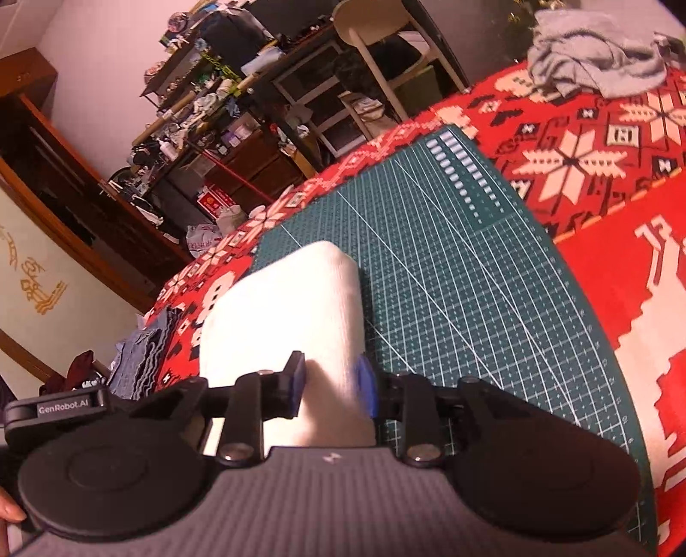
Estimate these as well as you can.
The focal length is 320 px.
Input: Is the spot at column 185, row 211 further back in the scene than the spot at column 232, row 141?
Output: yes
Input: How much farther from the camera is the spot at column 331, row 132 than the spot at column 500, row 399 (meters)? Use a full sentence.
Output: Along the optical axis, the spot at column 331, row 132 lies beyond the spot at column 500, row 399 by 1.804 m.
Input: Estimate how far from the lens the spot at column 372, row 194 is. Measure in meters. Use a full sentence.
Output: The spot at column 372, row 194 sits 0.326 m from the camera.
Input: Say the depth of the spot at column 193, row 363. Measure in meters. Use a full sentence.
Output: From the lens, the spot at column 193, row 363 is about 0.345 m away.
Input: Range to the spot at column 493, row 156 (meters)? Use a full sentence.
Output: The camera is separated from the spot at column 493, row 156 by 0.242 m.
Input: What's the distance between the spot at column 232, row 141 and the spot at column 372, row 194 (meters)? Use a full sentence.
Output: In the real scene, the spot at column 232, row 141 and the spot at column 372, row 194 are separated by 1.748 m, point to point.
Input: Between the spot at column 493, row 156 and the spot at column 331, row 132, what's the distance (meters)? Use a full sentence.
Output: Measured in 3D, the distance from the spot at column 493, row 156 to the spot at column 331, row 132 is 1.844 m.
